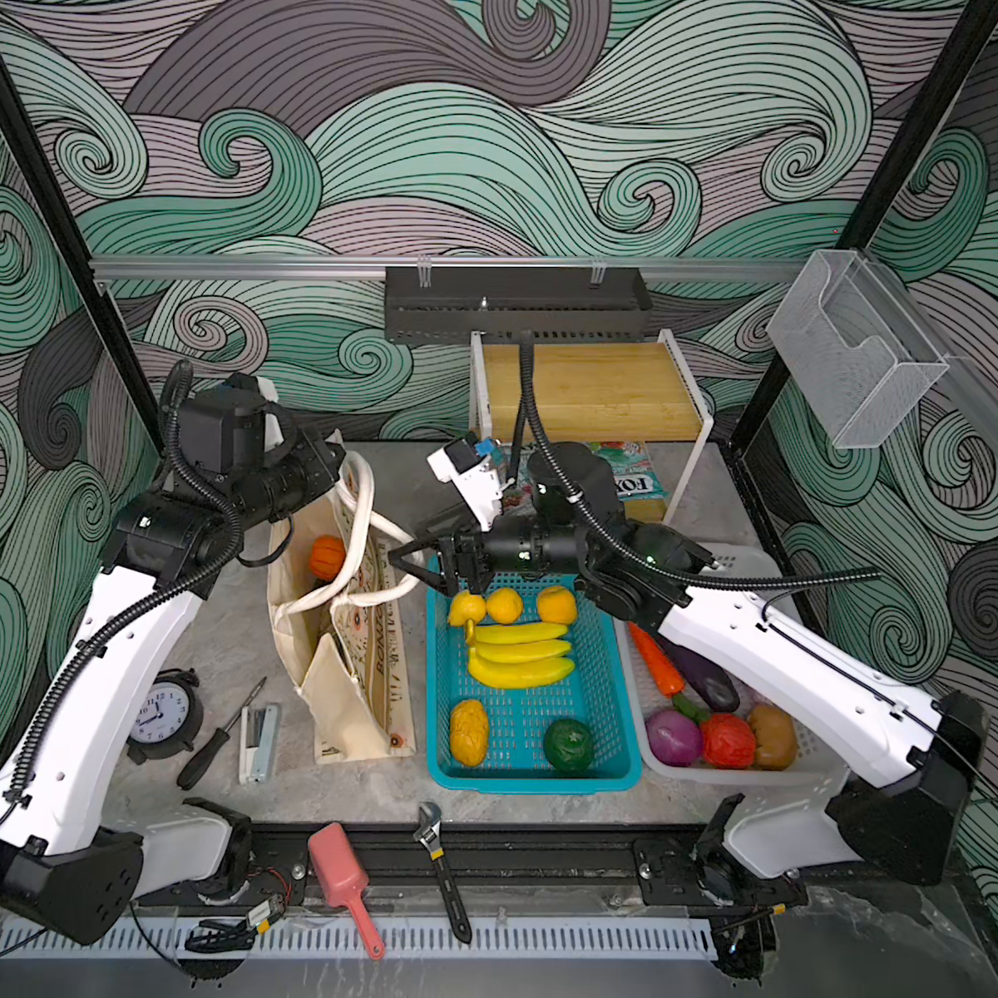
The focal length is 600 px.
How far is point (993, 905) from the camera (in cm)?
72.5
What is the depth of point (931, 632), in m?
0.81
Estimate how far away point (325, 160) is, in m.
0.86
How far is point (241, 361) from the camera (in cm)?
112.2
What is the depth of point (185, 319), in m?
1.06
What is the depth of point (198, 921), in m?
0.72
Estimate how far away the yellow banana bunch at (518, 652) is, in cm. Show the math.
True size ≈ 15.1 cm
Endpoints: (467, 652), (568, 652)
Apparent size = 568 - 467 = 101 px
Distance from the camera = focal length × true size / apparent size = 600 × 15.1 / 101 = 89.7 cm
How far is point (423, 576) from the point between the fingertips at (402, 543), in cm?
6.2
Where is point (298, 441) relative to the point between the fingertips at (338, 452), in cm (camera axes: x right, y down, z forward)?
-2.5, -0.4, -10.5
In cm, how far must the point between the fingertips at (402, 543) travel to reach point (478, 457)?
13.6
